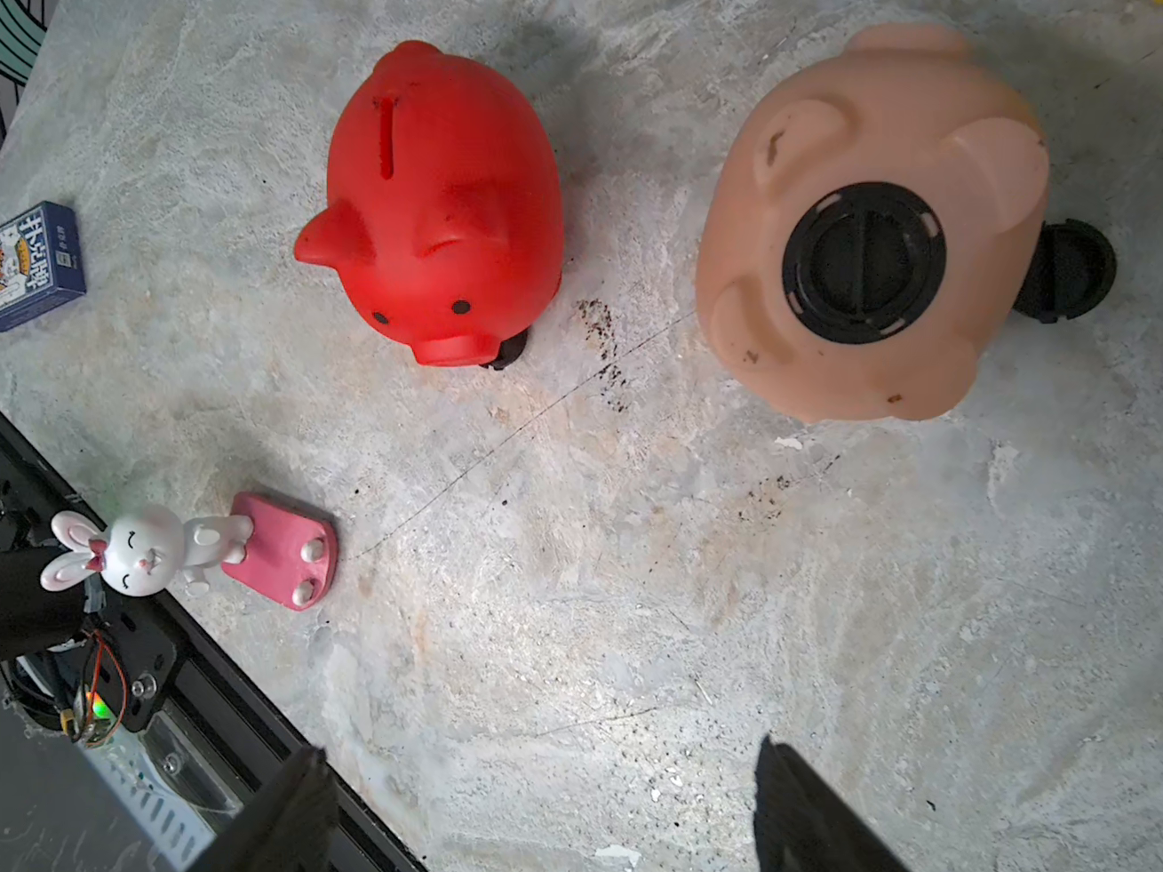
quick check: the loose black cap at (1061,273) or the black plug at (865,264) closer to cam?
The black plug

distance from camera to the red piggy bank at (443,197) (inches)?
9 inches

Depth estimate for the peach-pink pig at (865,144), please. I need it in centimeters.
17 centimeters

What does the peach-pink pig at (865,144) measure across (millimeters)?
96 millimeters

